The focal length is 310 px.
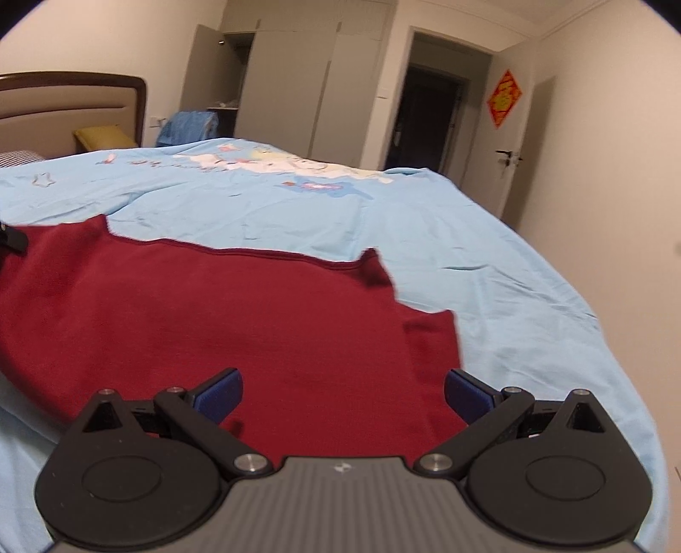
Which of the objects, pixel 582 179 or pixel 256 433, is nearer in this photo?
pixel 256 433

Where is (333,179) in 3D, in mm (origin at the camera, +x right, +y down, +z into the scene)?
(-41, -419, 1093)

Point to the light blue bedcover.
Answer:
(489, 272)

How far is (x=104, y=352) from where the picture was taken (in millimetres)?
173

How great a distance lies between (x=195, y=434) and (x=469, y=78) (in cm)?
452.3

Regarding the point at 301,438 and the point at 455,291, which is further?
the point at 455,291

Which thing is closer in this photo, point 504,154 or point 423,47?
point 504,154

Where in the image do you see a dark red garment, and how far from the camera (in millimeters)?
(221, 310), 247 millimeters

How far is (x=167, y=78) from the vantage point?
6.537 feet

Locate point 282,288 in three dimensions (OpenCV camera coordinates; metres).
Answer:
(-0.059, -0.006, 0.298)

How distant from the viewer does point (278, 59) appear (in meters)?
2.396

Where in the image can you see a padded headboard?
(72, 101)

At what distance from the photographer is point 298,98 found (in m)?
2.568

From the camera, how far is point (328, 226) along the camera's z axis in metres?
0.550

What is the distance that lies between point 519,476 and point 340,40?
10.844 ft

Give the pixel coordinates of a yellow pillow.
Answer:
(104, 138)

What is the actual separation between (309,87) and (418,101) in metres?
1.951

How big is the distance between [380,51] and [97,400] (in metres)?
3.232

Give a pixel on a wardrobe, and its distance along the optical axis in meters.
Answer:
[297,85], 2.508 meters

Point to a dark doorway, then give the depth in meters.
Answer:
[425, 123], 3.842 meters

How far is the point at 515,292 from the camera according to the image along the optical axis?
42.4 cm

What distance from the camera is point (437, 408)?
0.672 feet

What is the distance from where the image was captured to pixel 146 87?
162.9 cm
